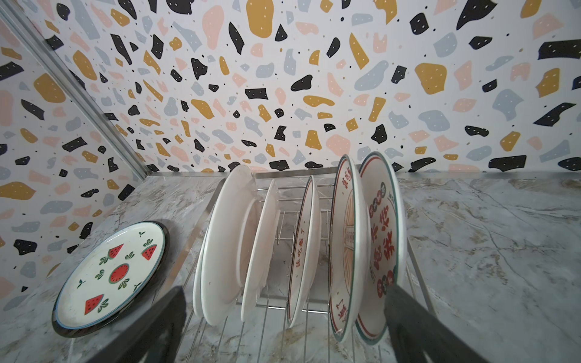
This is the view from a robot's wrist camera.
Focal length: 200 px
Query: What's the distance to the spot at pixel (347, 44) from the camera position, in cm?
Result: Around 36.5 centimetres.
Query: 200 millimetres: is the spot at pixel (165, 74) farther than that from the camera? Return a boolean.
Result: True
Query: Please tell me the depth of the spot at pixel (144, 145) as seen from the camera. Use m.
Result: Around 0.676 metres.
